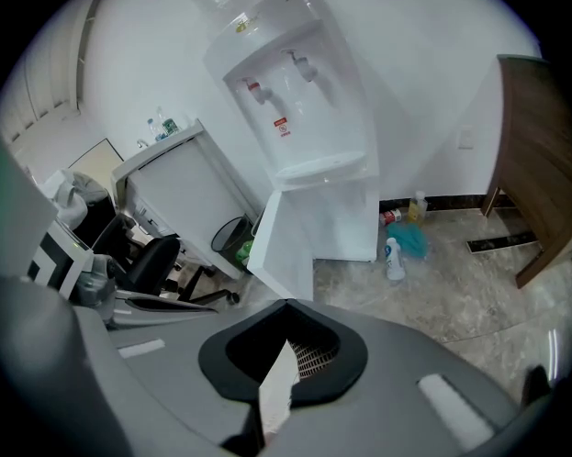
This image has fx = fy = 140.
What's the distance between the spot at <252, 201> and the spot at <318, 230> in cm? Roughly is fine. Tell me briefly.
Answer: Straight line: 57 cm.
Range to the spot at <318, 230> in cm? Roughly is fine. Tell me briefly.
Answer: It's 50 cm away.
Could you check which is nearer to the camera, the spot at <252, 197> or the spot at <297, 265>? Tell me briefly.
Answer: the spot at <297, 265>
